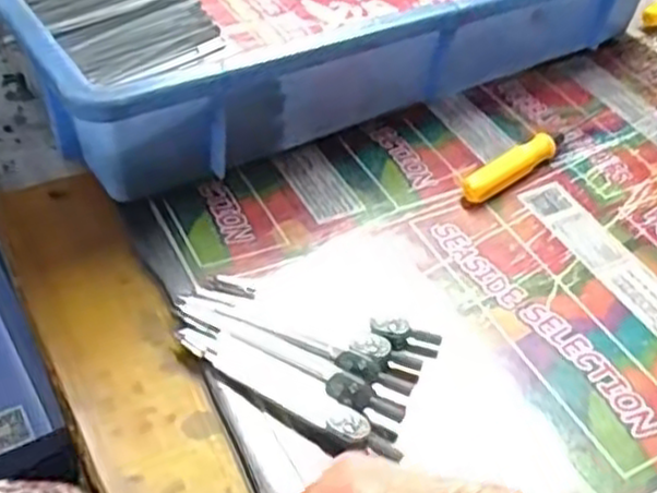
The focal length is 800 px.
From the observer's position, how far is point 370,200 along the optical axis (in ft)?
1.45

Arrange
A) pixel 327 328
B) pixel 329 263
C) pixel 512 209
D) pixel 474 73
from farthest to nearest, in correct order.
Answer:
pixel 474 73 → pixel 512 209 → pixel 329 263 → pixel 327 328

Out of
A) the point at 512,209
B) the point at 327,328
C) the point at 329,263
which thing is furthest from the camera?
the point at 512,209

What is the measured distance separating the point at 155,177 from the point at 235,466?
0.17 metres

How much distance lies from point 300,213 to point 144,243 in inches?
3.26

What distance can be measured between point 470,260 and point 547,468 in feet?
0.39

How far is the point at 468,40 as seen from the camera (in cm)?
46.9

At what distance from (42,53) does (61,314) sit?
121 mm

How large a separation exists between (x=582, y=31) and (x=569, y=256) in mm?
196

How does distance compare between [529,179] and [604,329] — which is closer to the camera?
[604,329]

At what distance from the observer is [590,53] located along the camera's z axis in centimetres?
56.2

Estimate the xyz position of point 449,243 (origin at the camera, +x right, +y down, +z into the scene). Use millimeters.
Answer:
(64, -2, 422)

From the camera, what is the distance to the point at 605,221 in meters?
0.44

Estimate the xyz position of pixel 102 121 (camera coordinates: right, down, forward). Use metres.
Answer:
(-0.101, -0.056, 0.362)

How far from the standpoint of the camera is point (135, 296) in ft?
1.26

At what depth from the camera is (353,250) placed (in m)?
0.41

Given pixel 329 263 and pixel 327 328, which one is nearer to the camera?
pixel 327 328

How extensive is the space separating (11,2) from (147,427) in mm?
231

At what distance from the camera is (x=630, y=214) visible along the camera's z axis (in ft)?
1.46

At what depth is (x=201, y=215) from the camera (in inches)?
16.73

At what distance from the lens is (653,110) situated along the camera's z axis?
523mm

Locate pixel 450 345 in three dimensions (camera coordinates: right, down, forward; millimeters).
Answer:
(56, 45, 370)

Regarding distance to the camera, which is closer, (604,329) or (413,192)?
(604,329)
